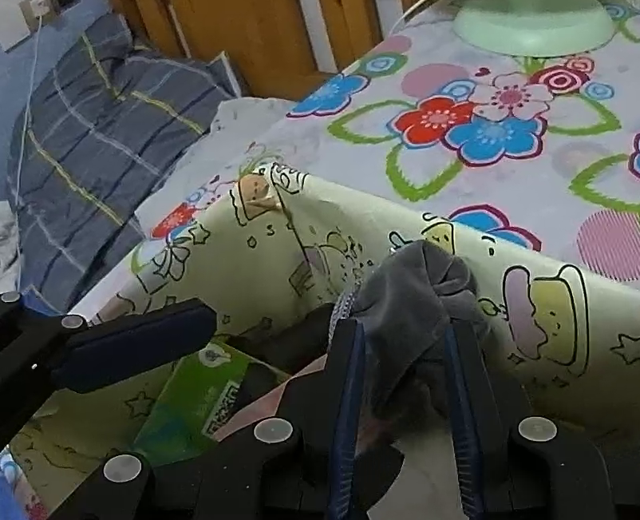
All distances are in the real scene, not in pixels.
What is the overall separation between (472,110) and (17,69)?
116.6 cm

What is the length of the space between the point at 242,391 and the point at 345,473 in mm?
101

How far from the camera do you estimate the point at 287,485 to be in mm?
76

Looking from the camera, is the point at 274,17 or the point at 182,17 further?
the point at 182,17

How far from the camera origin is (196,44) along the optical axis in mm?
1008

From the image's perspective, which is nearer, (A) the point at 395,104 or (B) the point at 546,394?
(B) the point at 546,394

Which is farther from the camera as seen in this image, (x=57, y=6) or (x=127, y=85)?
(x=57, y=6)

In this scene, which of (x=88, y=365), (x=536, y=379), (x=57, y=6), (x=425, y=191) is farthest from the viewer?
(x=57, y=6)

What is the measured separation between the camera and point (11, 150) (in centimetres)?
96.8

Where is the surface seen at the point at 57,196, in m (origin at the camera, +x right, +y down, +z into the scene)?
(-0.510, -0.108, 0.844)

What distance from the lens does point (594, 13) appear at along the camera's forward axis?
39.8 cm

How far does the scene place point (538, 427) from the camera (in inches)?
2.99

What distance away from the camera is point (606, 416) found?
6.00 inches

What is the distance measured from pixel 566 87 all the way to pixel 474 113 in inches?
3.51

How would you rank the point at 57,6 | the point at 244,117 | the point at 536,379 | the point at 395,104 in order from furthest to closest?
the point at 57,6
the point at 244,117
the point at 395,104
the point at 536,379

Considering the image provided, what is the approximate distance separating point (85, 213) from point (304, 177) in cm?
74.5

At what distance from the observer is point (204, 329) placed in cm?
15.9

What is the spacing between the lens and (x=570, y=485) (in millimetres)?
62

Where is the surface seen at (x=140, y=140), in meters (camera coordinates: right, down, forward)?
(-0.335, -0.207, 0.840)

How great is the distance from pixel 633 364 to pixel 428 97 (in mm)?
315

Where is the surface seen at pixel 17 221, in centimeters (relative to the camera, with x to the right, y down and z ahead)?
(-61.5, -5.9, 85.7)

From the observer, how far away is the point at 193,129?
2.762 feet

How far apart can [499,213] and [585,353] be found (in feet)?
0.53
